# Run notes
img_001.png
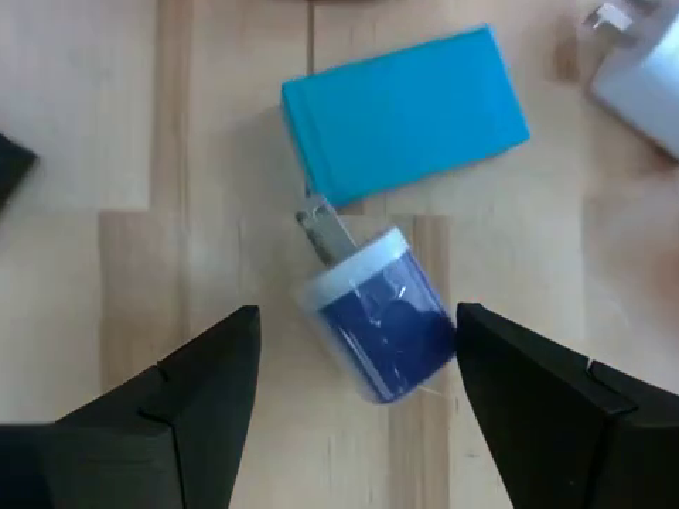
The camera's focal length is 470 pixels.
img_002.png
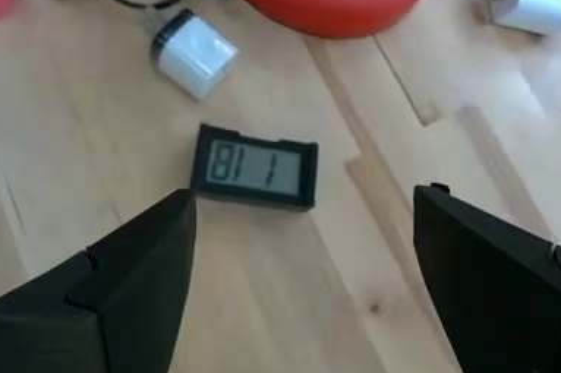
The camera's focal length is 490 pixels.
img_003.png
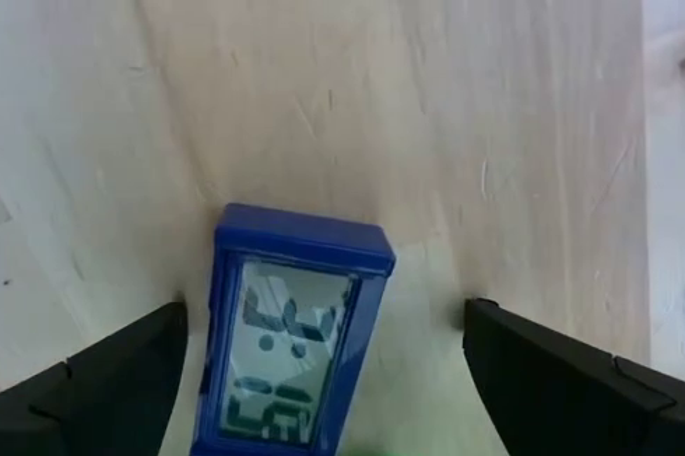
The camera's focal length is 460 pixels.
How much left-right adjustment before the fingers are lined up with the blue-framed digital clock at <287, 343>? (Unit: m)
left 0.012 m
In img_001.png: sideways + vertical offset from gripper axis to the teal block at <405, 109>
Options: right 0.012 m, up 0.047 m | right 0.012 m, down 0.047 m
right 0.012 m, up 0.047 m
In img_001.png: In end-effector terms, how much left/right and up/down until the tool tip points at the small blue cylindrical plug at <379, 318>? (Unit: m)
right 0.003 m, up 0.000 m
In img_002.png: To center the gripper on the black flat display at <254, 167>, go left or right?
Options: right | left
left
